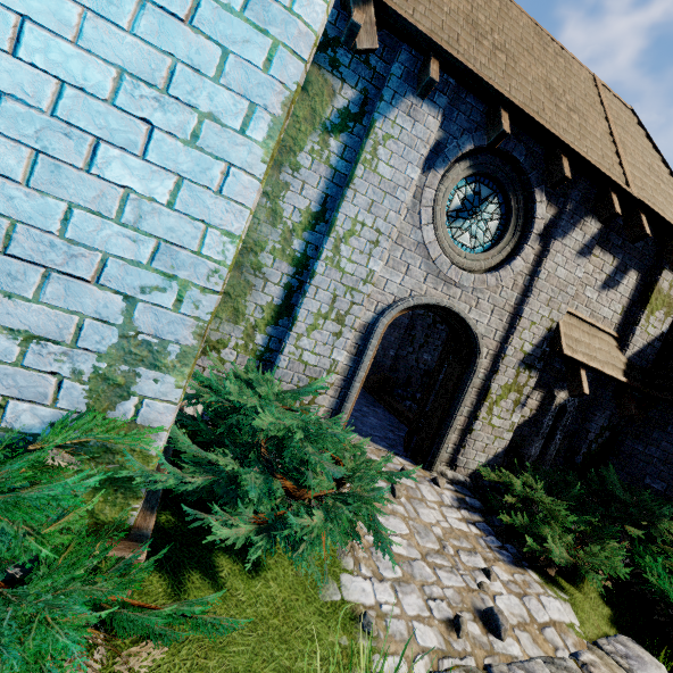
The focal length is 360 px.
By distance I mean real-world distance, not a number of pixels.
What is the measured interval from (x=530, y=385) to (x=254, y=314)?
17.4 feet

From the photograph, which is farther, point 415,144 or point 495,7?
point 495,7

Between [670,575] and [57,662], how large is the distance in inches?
328

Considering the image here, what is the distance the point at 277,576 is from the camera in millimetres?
3219

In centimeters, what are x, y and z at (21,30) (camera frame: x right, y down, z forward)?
(-155, -151, 179)

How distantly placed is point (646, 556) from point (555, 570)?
6.84ft

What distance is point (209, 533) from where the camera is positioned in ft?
10.5

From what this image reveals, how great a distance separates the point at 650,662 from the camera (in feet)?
14.2

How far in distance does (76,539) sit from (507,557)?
5238 mm

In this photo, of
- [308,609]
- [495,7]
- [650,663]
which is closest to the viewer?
[308,609]

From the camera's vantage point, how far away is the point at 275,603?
3.00 metres

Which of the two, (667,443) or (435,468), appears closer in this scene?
(435,468)

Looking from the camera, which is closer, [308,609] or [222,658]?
[222,658]

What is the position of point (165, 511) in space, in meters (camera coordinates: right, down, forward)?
(-1.47, 1.50, 3.16)

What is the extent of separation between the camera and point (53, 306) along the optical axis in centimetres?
205

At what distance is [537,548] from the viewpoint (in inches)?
198

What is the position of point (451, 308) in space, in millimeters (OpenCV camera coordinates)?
(1939, -472, 6072)

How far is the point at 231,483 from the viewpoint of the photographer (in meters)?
2.76

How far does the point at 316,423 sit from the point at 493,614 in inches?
110

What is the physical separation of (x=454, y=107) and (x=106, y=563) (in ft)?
22.0

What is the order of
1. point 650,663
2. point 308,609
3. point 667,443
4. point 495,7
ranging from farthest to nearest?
point 667,443
point 495,7
point 650,663
point 308,609

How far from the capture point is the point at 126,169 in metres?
2.03

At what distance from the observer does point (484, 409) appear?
6.69 metres
